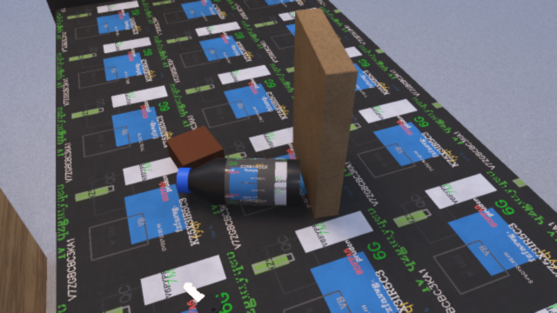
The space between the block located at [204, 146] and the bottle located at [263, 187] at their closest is 0.8 centimeters.
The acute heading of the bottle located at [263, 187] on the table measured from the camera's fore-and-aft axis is 88°.
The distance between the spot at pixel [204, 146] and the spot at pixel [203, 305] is 20.7 centimeters.
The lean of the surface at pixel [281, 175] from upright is 64°.
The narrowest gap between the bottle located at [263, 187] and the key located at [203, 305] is 9.6 centimeters.
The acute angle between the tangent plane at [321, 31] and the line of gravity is 90°.
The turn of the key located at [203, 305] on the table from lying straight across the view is 42°.
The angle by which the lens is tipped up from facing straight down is 46°.
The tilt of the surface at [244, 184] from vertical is 40°.
